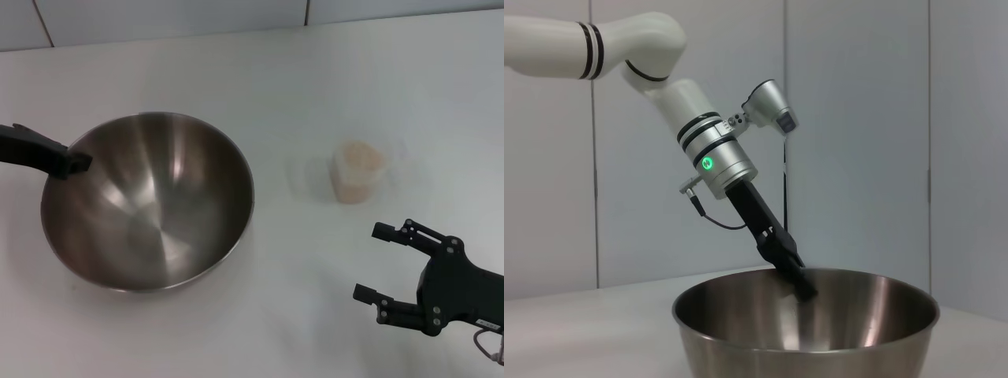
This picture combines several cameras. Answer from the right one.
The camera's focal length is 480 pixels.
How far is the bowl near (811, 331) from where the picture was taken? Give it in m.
0.503
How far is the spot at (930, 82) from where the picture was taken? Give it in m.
0.700
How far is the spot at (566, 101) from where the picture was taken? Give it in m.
0.818
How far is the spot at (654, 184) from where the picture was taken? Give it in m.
0.905
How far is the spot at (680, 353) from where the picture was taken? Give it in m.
0.538
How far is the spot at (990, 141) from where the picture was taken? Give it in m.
0.625
